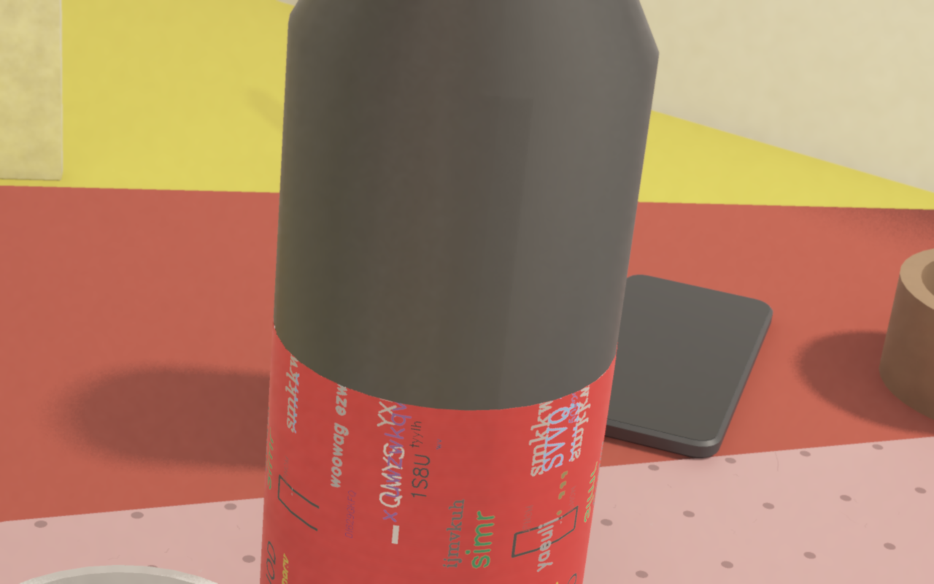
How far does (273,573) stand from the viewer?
455 millimetres

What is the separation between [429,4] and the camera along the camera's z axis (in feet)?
1.233

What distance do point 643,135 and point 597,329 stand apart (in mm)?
48

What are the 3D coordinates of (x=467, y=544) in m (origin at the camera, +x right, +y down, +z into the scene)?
(0.000, 0.061, 0.424)

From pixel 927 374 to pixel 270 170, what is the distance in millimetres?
2740

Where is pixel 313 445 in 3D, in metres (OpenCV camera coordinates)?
(-0.037, 0.037, 0.425)

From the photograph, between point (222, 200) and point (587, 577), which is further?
point (222, 200)

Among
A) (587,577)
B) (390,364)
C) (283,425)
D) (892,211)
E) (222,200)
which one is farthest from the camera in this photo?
(892,211)

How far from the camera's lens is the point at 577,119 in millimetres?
383

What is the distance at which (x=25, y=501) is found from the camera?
0.634 m

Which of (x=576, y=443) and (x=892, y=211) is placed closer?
(x=576, y=443)

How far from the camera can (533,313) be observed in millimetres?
401

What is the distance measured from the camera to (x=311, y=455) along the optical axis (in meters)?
0.427

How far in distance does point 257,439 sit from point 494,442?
0.291 metres

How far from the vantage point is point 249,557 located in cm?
61.5

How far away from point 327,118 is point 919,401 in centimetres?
44.0

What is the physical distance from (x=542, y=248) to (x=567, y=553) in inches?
3.66

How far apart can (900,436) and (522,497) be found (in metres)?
0.358

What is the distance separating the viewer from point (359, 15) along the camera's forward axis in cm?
38.3

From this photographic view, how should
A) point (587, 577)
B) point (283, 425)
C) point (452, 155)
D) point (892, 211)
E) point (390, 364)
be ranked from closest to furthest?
point (452, 155) → point (390, 364) → point (283, 425) → point (587, 577) → point (892, 211)

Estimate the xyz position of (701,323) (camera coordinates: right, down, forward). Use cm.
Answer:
(10.8, 1.5, 80.0)

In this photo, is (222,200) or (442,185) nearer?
(442,185)

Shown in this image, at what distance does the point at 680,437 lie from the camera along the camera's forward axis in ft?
2.309
